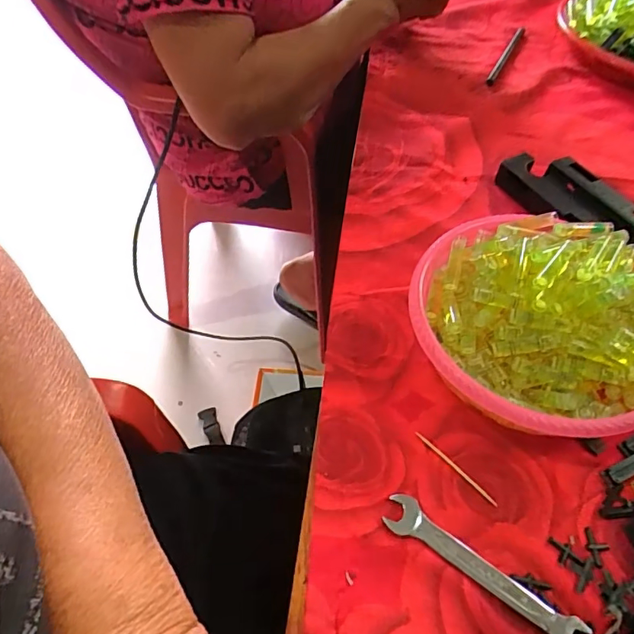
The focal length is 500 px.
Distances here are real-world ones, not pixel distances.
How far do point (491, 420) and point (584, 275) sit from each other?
4.44 inches

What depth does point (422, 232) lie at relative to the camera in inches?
16.72

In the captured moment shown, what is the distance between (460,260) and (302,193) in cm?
34.7

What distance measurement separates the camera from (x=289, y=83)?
0.499 metres

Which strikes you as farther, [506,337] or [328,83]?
[328,83]

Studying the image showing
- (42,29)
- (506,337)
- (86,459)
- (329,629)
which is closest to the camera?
(86,459)

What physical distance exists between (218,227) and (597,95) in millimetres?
737

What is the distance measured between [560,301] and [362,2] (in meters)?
0.413

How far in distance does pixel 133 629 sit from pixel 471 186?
429 millimetres

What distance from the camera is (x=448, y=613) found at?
267 mm

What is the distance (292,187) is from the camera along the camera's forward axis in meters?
0.654

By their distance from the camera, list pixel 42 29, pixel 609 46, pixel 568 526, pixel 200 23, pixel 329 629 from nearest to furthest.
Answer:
1. pixel 329 629
2. pixel 568 526
3. pixel 200 23
4. pixel 609 46
5. pixel 42 29

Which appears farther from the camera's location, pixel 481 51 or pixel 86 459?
pixel 481 51

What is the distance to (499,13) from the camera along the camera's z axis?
2.209 ft

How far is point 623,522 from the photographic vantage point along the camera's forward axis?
0.968ft

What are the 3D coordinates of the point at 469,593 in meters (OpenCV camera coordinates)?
(0.082, 0.149, 0.271)

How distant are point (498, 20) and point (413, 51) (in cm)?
14.6

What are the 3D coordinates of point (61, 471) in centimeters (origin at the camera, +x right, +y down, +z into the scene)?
(-11.0, 6.6, 21.7)

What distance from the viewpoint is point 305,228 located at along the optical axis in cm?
72.3

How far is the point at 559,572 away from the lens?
28.0cm

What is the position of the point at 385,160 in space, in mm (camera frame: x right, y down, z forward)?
(66, -151, 484)

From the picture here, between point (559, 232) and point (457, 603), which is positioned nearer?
point (457, 603)

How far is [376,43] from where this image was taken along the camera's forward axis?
583mm
